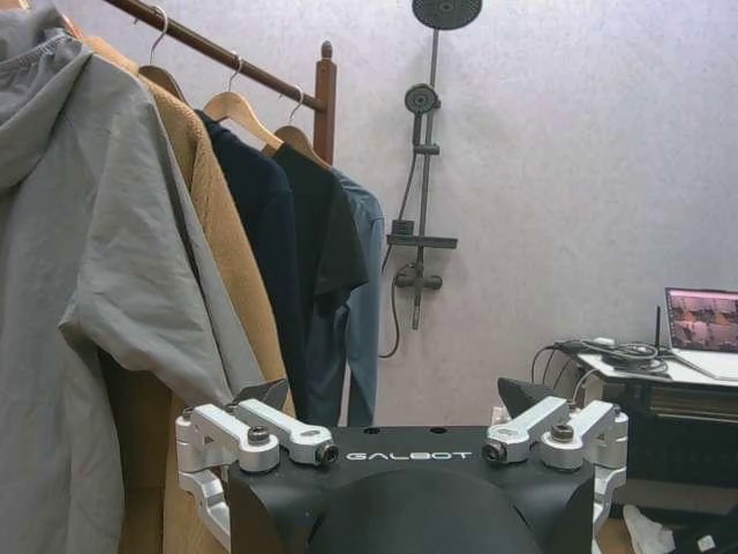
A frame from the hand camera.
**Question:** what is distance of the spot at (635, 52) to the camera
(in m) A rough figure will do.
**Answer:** Somewhere near 1.8 metres.

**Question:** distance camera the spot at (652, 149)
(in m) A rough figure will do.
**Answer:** It's roughly 1.8 metres from the lens.

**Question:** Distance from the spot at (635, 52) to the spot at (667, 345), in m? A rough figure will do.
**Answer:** ~1.1 metres

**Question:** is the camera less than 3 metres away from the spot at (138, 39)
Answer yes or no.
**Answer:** Yes

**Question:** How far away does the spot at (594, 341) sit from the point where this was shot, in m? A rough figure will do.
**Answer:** Maybe 1.8 metres.

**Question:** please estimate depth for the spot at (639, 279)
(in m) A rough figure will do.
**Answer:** The camera is 1.8 metres from the spot at (639, 279).

